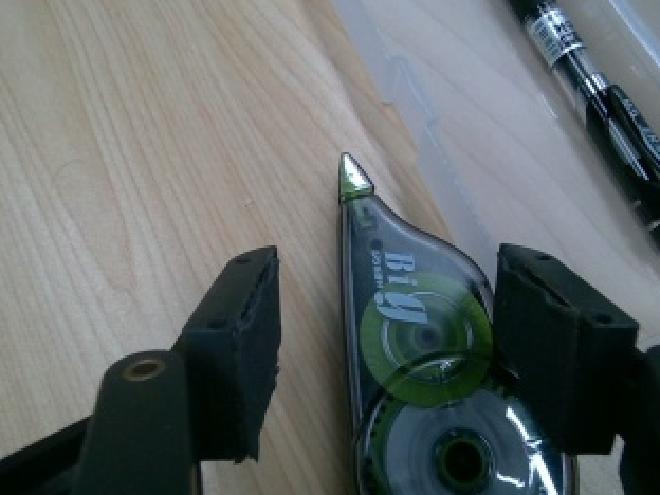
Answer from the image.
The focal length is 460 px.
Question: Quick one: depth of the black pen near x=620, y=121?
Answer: around 12.7 centimeters

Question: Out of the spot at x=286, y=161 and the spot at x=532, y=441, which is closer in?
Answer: the spot at x=532, y=441

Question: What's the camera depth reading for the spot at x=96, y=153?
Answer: around 13.5 centimeters

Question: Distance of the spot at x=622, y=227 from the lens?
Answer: around 13.1 centimeters

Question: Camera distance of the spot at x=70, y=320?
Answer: around 11.9 centimeters

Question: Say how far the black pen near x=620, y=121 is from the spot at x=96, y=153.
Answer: around 15.1 centimeters

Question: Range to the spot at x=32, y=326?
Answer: around 11.8 centimeters

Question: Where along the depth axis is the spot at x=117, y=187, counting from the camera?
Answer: around 13.1 centimeters

